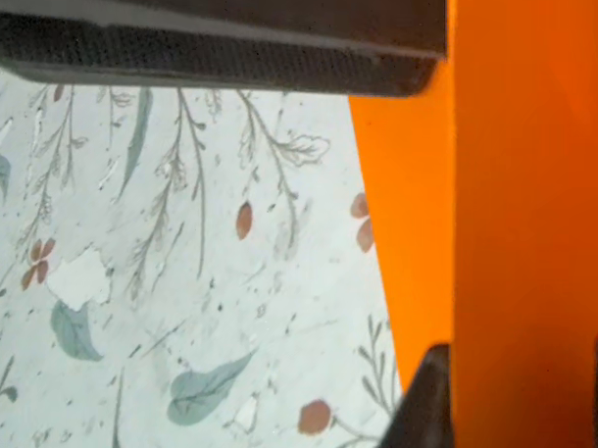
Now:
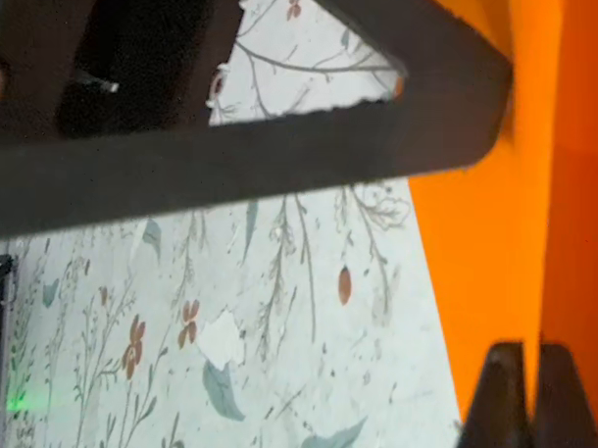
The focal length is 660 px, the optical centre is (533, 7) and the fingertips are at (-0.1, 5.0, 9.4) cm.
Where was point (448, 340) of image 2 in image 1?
[381, 263]
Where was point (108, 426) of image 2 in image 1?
out of view
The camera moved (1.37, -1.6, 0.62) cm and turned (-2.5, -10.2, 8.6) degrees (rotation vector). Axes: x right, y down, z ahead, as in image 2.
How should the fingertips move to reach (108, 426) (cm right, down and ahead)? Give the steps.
Same point in image 1: out of view, so can't triangulate
Depth by eye: about 23.6 cm
Right of the camera: about -15.3 cm
Down from the camera: about 14.1 cm
From the fingertips = (right, down, depth) - fingertips = (-15.3, 14.1, 23.6) - (-0.1, 5.0, 9.4) = (-15.2, 9.1, 14.2) cm
Between the fingers? no
